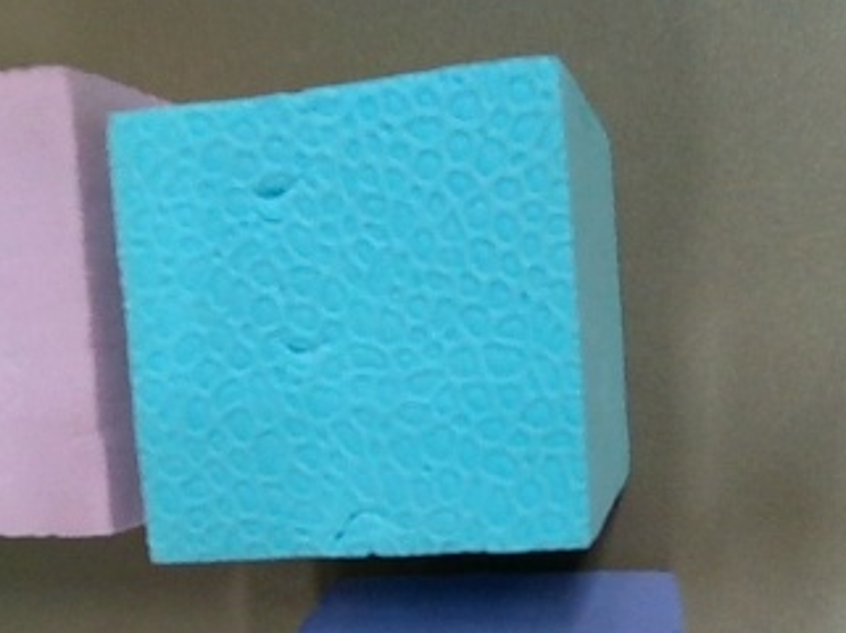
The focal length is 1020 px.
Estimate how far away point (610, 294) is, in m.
0.16
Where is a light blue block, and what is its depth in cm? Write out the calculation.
Position in the image: (370, 272)
Opposite edges: (354, 86), (393, 554)
Span in the image = √((393 - 354)² + (554 - 86)²) = 470 px
Physical span ≈ 5.7 cm
Depth = focal length · physical span / span in the image = 1020 · 5.7 / 470 = 12.4 cm
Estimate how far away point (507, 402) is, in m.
0.12
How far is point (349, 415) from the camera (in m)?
0.13
